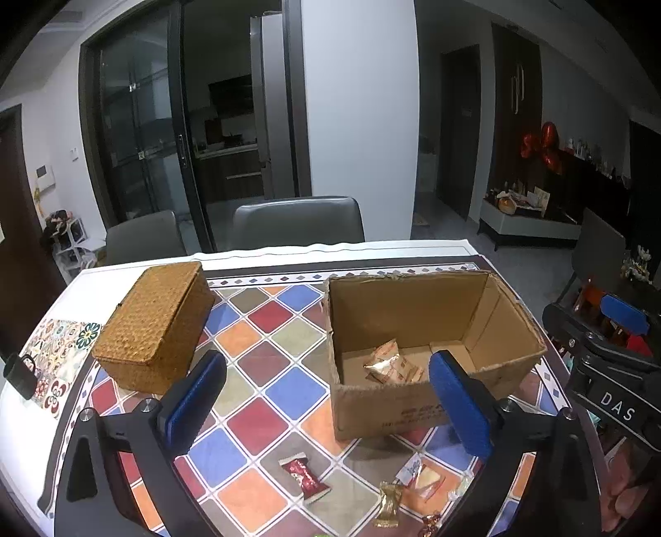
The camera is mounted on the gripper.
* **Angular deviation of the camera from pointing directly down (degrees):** 56 deg
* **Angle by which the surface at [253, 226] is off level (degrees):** 63 deg
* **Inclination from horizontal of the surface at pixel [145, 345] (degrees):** 1 deg
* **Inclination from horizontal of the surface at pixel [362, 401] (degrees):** 90 deg
